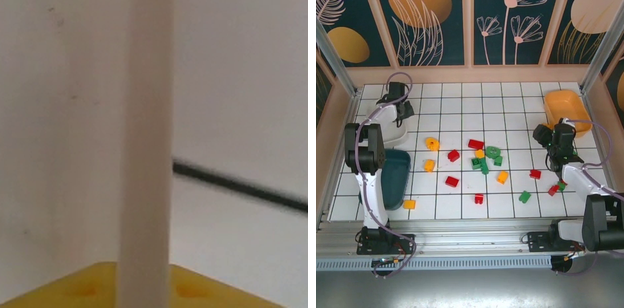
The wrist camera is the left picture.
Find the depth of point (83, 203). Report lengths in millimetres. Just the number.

130

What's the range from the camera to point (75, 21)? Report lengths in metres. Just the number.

0.130

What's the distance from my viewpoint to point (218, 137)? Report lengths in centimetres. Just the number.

13.9

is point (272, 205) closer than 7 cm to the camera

No.

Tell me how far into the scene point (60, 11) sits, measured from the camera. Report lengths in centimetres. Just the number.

12.9

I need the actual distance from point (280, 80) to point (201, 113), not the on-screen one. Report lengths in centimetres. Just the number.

2.4

